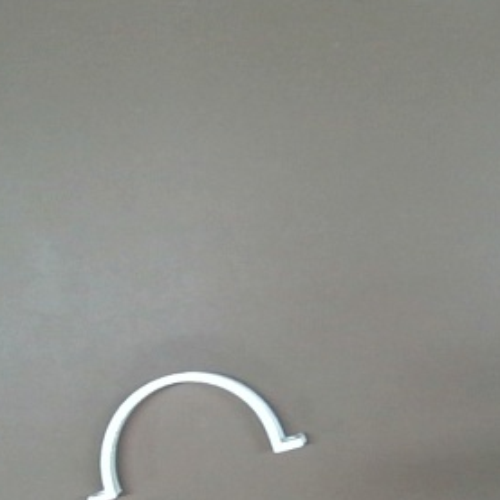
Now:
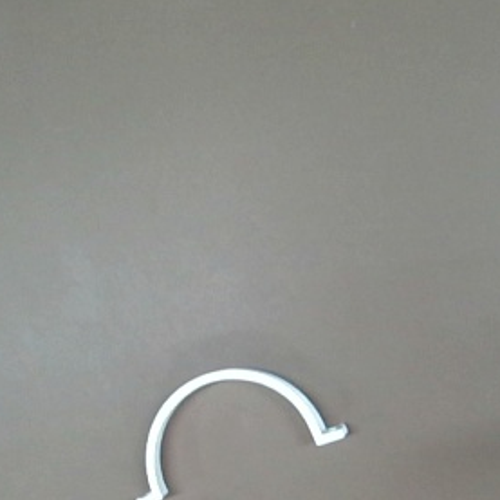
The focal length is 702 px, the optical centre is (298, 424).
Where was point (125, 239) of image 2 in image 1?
[94, 233]
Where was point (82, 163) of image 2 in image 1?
[55, 153]
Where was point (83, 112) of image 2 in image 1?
[60, 103]
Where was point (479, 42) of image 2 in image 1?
[455, 74]
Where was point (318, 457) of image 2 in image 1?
[275, 464]
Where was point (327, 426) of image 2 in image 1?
[286, 435]
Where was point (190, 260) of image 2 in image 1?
[159, 260]
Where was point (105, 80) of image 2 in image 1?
[85, 73]
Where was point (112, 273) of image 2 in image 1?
[79, 267]
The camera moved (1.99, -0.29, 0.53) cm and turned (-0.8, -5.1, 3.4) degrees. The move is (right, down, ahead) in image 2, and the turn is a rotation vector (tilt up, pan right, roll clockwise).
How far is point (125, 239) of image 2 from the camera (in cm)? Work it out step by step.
In image 1: (94, 233)
Lens distortion: small
Without the rotation = (94, 233) rotated by (0.8, 5.1, -3.4) degrees = (149, 237)
Parallax in x = 149 - 125 = 24 px
Pixels from centre = 149 - 298 = -149 px
Depth = (focal length * move right - pixels from centre * move ahead) / parallax = (702 * 1.99 - (-149) * 0.53) / 24 = (1396.98 - (-78.97)) / 24 = 1475.95 / 24 = 61.5 cm
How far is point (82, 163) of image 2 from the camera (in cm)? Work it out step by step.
In image 1: (55, 153)
Lens distortion: small
Without the rotation = (55, 153) rotated by (0.8, 5.1, -3.4) degrees = (107, 162)
Parallax in x = 107 - 82 = 25 px
Pixels from centre = 107 - 298 = -191 px
Depth = (focal length * move right - pixels from centre * move ahead) / parallax = (702 * 1.99 - (-191) * 0.53) / 25 = (1396.98 - (-101.23)) / 25 = 1498.21 / 25 = 59.9 cm
